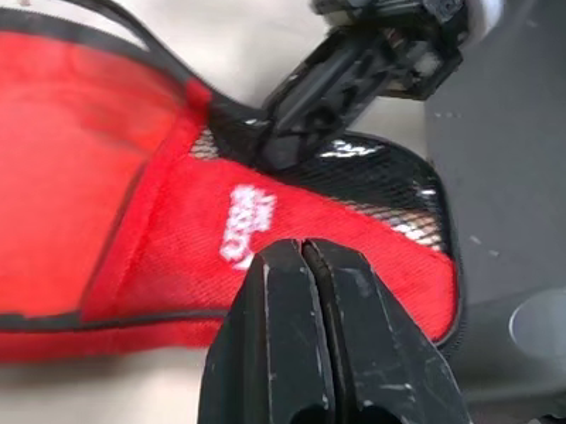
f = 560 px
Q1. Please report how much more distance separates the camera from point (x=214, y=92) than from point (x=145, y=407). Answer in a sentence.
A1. The difference in camera distance, point (x=214, y=92) minus point (x=145, y=407), is 0.057 m.

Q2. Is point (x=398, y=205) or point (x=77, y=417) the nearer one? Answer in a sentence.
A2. Point (x=398, y=205) and point (x=77, y=417) differ in depth, and the closer of them is point (x=77, y=417).

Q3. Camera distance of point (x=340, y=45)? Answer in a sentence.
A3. The range from the camera to point (x=340, y=45) is 0.215 m.

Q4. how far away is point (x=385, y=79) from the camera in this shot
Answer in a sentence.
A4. From where the picture was taken, point (x=385, y=79) is about 0.215 m away.

